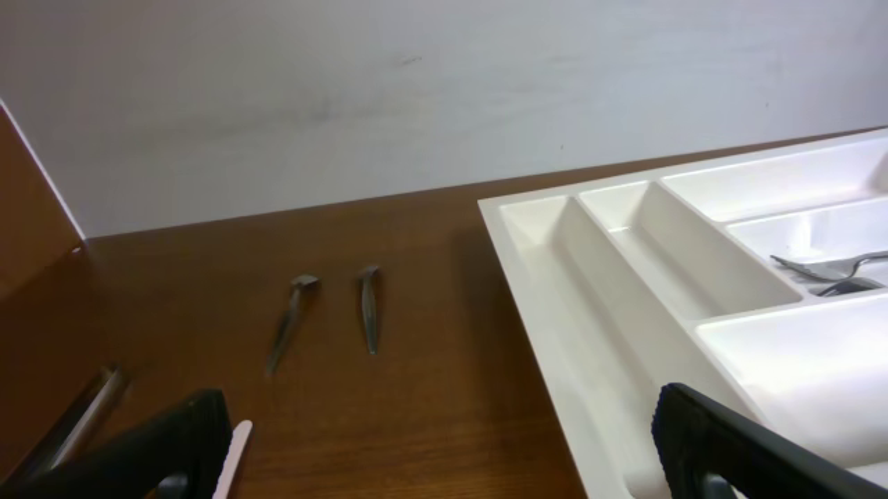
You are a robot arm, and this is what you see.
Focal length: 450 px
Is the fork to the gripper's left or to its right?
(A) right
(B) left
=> A
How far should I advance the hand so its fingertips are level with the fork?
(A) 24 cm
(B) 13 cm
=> A
